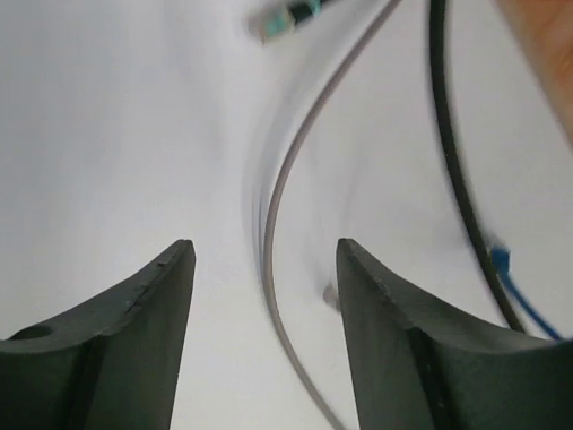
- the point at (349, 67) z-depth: 11.8 inches
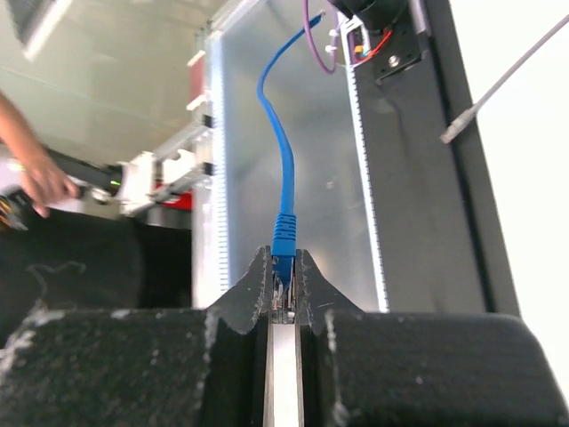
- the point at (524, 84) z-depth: 15.5 inches
